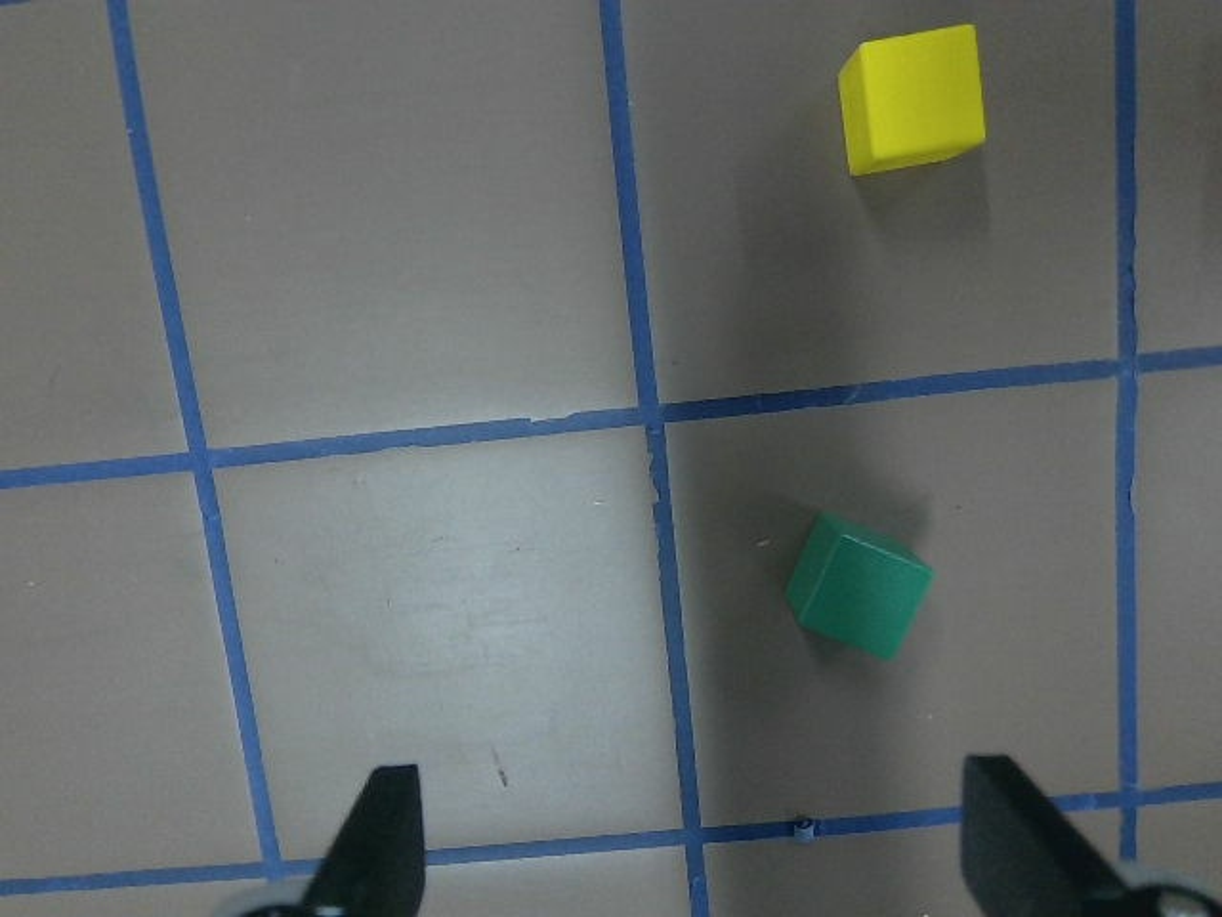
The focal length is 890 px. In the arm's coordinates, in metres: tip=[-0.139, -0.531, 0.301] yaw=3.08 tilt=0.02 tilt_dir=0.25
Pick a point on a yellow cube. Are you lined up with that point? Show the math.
Yellow cube: at (909, 86)
Going straight down, the gripper lands at: (656, 501)
Gap right in the picture ≈ 0.112 m
Gap up in the picture ≈ 0.188 m
Picture right, in the arm's axes = (cos(yaw), sin(yaw)) = (cos(3.08), sin(3.08)) = (-0.998, 0.062)
Picture up, in the arm's axes = (-sin(yaw), cos(yaw)) = (-0.062, -0.998)
Move = gap right * picture right + gap up * picture up = 0.112 * (-0.998, 0.062) + 0.188 * (-0.062, -0.998) = (-0.123, -0.181) m
Goal = tip + move = (-0.139, -0.531) + (-0.123, -0.181) = (-0.262, -0.712) m
Distance to move = sqrt((-0.123)^2 + (-0.181)^2) = 0.219 m
Lined up (within 0.02 m)? 0.219 >= 0.02, so no
